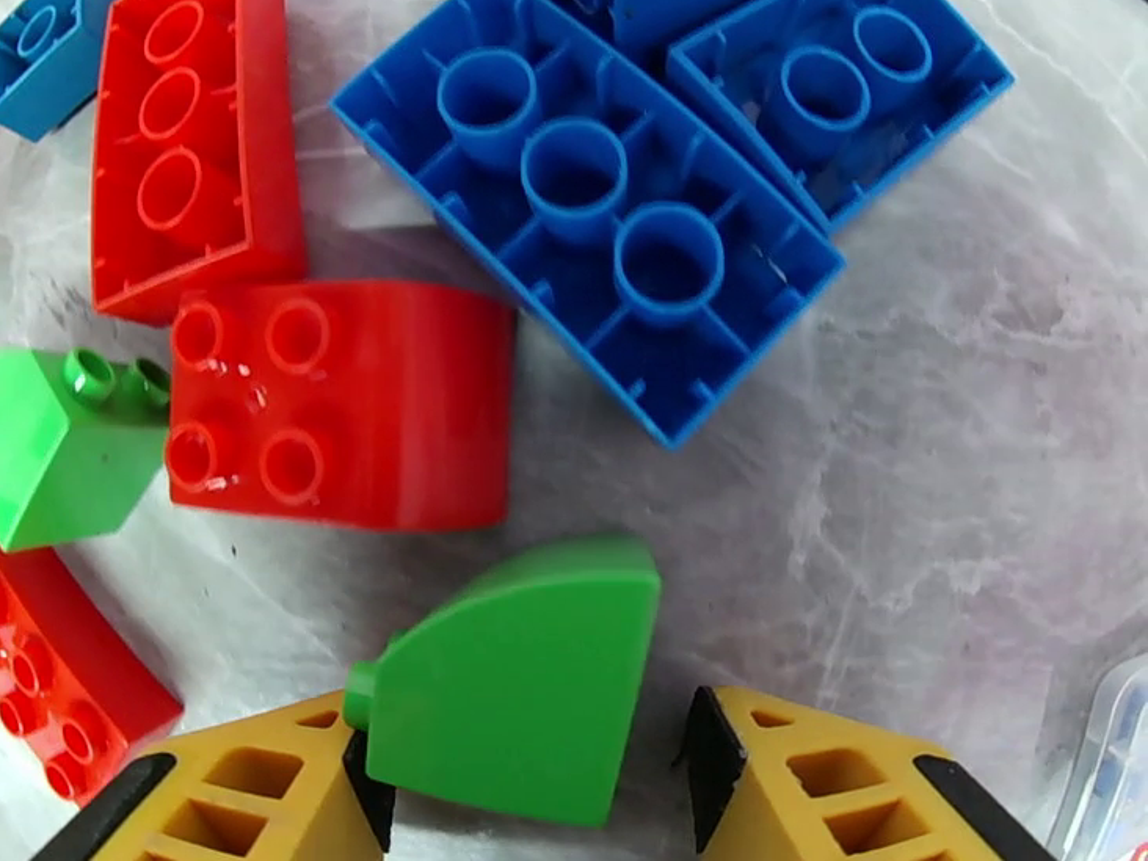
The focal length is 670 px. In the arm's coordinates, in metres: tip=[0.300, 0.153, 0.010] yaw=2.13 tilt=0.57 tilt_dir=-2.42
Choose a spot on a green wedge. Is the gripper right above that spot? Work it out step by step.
Green wedge: at (513, 686)
Going straight down, the gripper lands at: (551, 716)
Gap right in the picture ≈ -0.002 m
Gap up in the picture ≈ 0.015 m
Picture right, in the arm's axes = (cos(yaw), sin(yaw)) = (cos(2.13), sin(2.13)) = (-0.531, 0.848)
Picture up, in the arm's axes = (-sin(yaw), cos(yaw)) = (-0.848, -0.531)
Move = gap right × picture right + gap up × picture up = -0.002 × (-0.531, 0.848) + 0.015 × (-0.848, -0.531) = (-0.012, -0.010) m
New position = tip + move = (0.300, 0.153) + (-0.012, -0.010) = (0.288, 0.143) m
Distance to move = √((-0.012)² + (-0.010)²) = 0.016 m
Lined up (within 0.02 m)? 0.016 < 0.02, so yes
